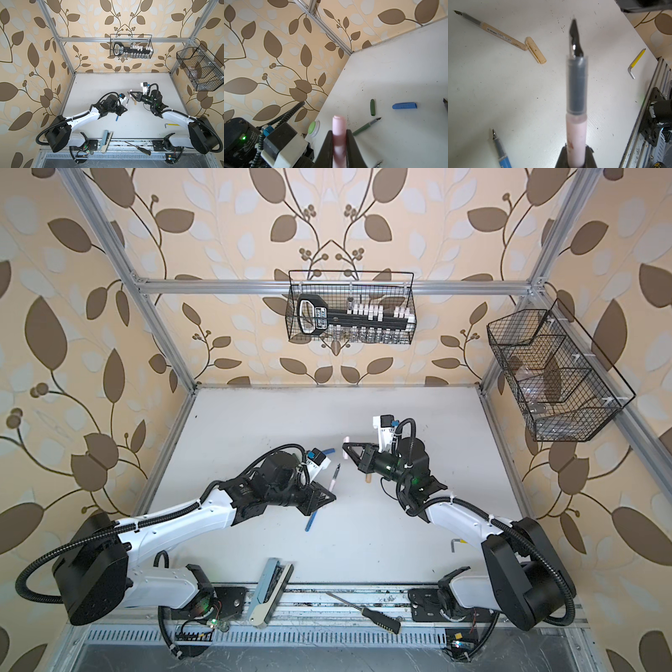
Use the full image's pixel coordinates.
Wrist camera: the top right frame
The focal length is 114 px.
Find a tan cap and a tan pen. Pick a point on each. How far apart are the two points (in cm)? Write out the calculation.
Tan cap: at (535, 49), depth ≈ 23.5 cm
Tan pen: at (501, 34), depth ≈ 21.4 cm
Difference in the image plane ≈ 6.1 cm
Depth difference = 23.5 − 21.4 = 2.1 cm
Distance = √(difference in the image plane² + depth difference²) = √(6.1² + 2.1²) = 6.5 cm
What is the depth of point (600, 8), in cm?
41.5
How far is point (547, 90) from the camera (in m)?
0.234
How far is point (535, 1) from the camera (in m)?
0.285
